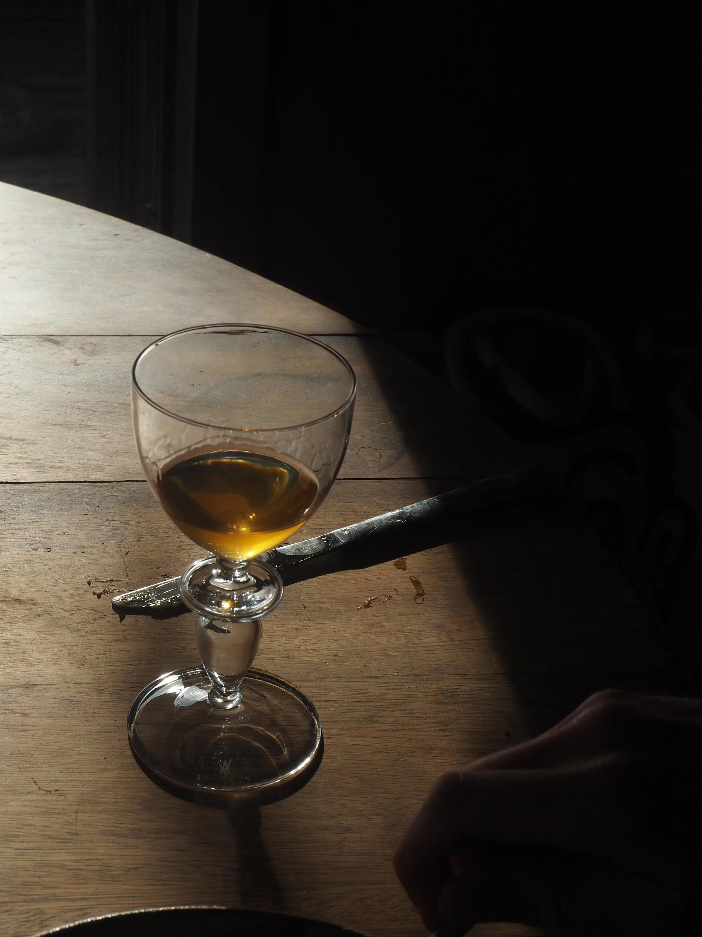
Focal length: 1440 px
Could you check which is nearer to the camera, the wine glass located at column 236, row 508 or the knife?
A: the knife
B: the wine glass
B
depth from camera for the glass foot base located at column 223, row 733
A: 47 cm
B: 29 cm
A
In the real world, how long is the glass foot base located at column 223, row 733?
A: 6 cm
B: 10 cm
A
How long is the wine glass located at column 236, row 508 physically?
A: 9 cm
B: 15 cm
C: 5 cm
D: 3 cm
B
